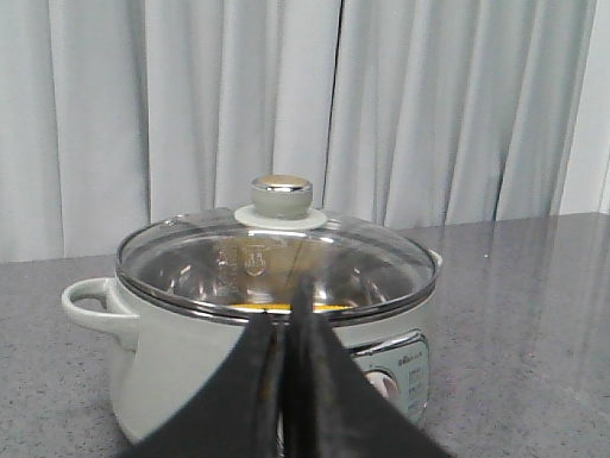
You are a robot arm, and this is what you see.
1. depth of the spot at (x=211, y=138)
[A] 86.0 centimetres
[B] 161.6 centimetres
[A] 86.0 centimetres
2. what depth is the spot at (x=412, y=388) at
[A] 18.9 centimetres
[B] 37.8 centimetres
[B] 37.8 centimetres
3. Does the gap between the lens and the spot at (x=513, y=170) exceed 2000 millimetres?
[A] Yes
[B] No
[B] No
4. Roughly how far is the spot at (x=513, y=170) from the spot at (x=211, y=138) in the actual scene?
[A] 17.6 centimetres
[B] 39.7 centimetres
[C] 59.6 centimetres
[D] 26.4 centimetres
[C] 59.6 centimetres
